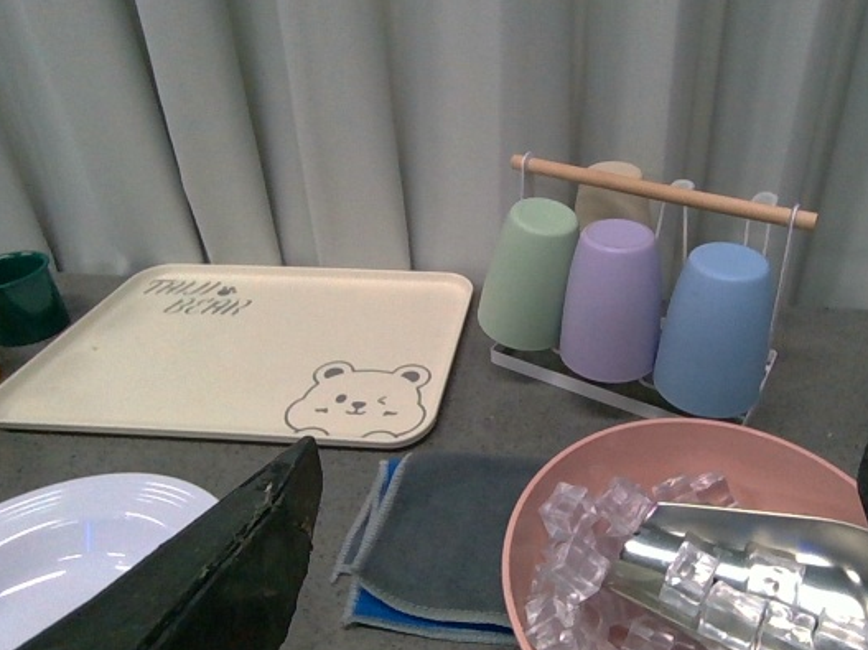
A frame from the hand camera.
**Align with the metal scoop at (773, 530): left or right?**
Right

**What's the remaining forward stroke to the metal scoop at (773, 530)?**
~147 mm

